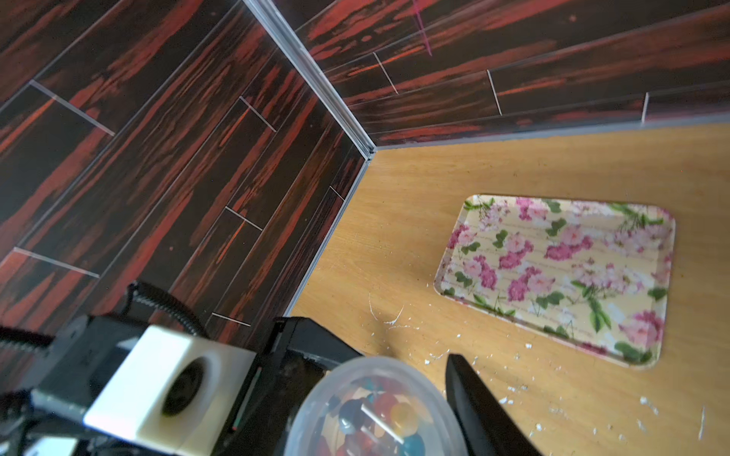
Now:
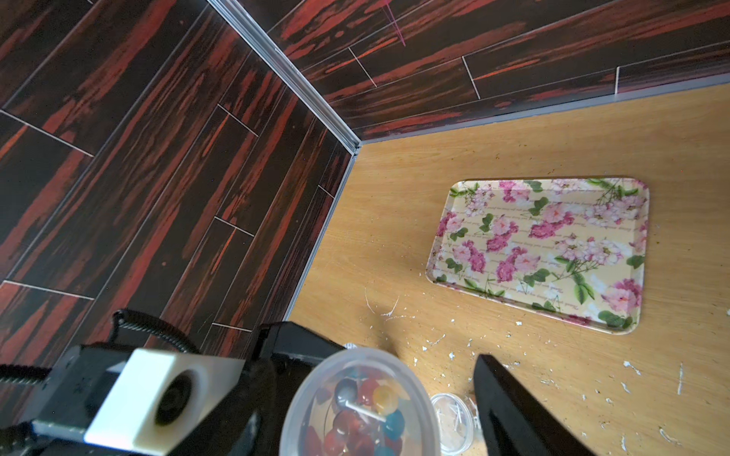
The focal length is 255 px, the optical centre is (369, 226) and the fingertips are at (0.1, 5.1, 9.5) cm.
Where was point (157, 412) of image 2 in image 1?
[166, 400]
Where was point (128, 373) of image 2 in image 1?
[138, 352]
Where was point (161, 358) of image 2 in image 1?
[176, 340]
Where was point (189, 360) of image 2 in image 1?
[204, 346]
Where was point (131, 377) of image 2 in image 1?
[141, 356]
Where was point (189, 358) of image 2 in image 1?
[205, 344]
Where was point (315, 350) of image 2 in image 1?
[331, 352]
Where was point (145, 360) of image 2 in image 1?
[157, 339]
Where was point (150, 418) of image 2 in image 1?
[158, 406]
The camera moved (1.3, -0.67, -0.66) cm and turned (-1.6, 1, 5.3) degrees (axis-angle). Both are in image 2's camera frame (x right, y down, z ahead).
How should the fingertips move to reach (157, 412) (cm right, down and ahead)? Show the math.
Match in image 1: (166, 400)
Lens distortion: small
With the camera's turn undone = (166, 400) rotated by (1.6, -1, -5.3) degrees = (179, 410)
Parallax in x = 179 - 157 = 22 px
Pixels from centre = 179 - 369 = -190 px
Depth = (focal length × move right - pixels from centre × move ahead) / parallax = (255 × 1.3 - (-190) × (-0.66)) / 22 = (331.5 - 125.4) / 22 = 206.1 / 22 = 9.4 cm
Right of the camera ≈ -7.9 cm
Down from the camera ≈ 6.4 cm
From the fingertips = (right, down, depth) - fingertips = (-7.9, 6.4, 9.4) - (0.1, 5.1, 9.5) = (-8.0, 1.3, -0.1) cm
If I closed now, would that point be between the fingertips? no
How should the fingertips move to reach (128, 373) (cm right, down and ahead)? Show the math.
Match in image 1: (138, 352)
Lens distortion: small
With the camera's turn undone = (138, 352) rotated by (1.6, -1, -5.3) degrees = (146, 366)
Parallax in x = 146 - 128 = 18 px
Pixels from centre = 146 - 369 = -223 px
Depth = (focal length × move right - pixels from centre × move ahead) / parallax = (255 × 1.3 - (-223) × (-0.66)) / 18 = (331.5 - 147.18) / 18 = 184.32 / 18 = 10.2 cm
Right of the camera ≈ -9.7 cm
Down from the camera ≈ 5.5 cm
From the fingertips = (right, down, depth) - fingertips = (-9.7, 5.5, 10.2) - (0.1, 5.1, 9.5) = (-9.8, 0.4, 0.7) cm
If I closed now, would that point be between the fingertips? no
